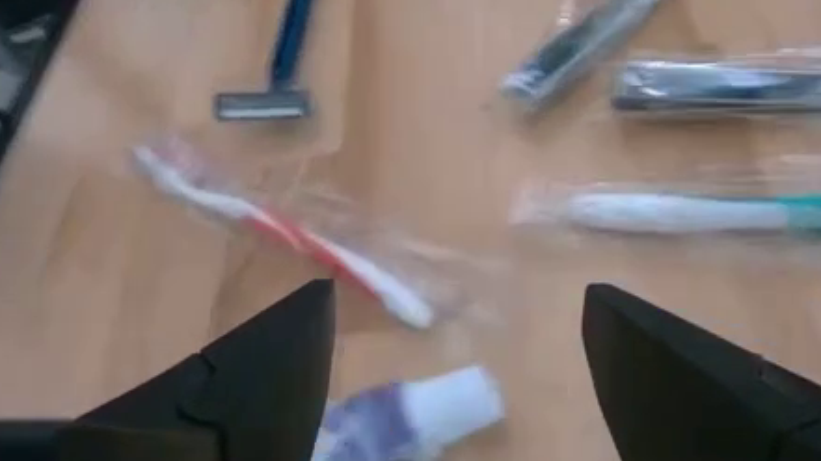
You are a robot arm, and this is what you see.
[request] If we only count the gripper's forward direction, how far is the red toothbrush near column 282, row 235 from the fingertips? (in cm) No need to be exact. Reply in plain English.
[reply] In the pointing direction, the distance still to close between the jaws and the red toothbrush near column 282, row 235 is 10 centimetres.
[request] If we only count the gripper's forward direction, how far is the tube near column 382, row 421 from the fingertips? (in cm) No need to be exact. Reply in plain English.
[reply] In the pointing direction, the distance still to close between the jaws and the tube near column 382, row 421 is 3 centimetres.
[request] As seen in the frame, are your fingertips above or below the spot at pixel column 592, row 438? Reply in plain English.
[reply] In the frame, the fingertips are above the spot at pixel column 592, row 438.
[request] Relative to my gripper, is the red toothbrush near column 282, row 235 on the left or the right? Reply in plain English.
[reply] The lateral correction needed for the red toothbrush near column 282, row 235 is to the left.
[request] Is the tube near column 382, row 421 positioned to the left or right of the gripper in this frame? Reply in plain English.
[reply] Horizontally, the tube near column 382, row 421 is offset from the gripper to the left.
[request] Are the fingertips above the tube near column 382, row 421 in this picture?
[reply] Yes.
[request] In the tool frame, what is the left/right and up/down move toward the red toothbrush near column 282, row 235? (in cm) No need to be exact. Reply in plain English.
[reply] In gripper coordinates, pointing the fingers straight at the red toothbrush near column 282, row 235 calls for a shift of 6 centimetres left and 3 centimetres down.
